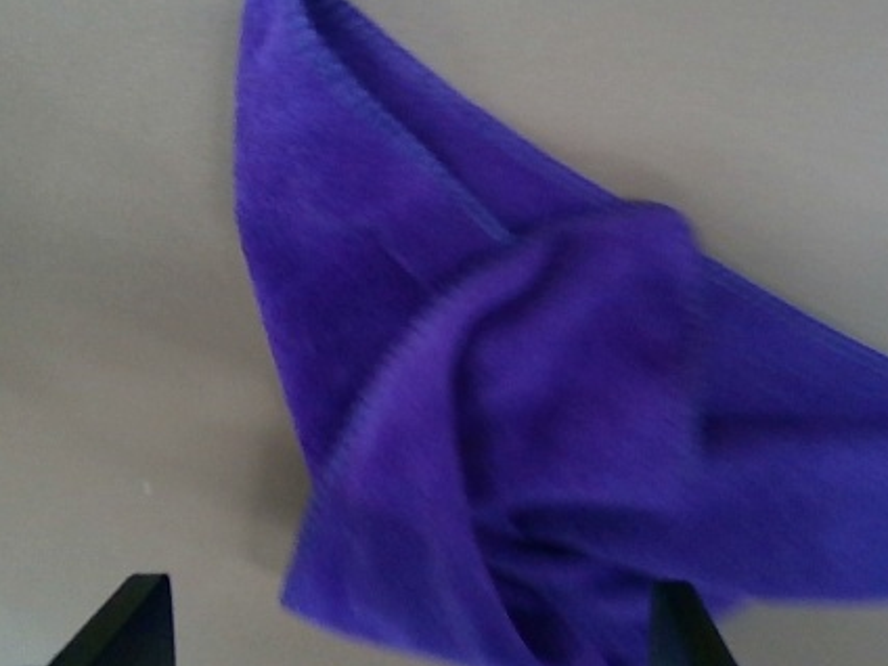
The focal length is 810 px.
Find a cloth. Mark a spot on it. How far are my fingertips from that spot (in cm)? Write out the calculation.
Where the fingertips would meet: pixel (418, 595), depth ≈ 16.4 cm
Cloth: pixel (558, 413), depth ≈ 21.9 cm
Forward = object depth - fingertip depth = 21.9 - 16.4 = 5.5 cm
Right of the fingertips ≈ 3.4 cm
Down from the fingertips ≈ -2.9 cm
Straight-line distance = sqrt(forward^2 + right^2 + down^2) = sqrt(5.5^2 + 3.4^2 + (-2.9)^2) = 7.1 cm
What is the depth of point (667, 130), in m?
0.214
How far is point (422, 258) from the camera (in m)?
0.215
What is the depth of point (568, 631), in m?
0.243
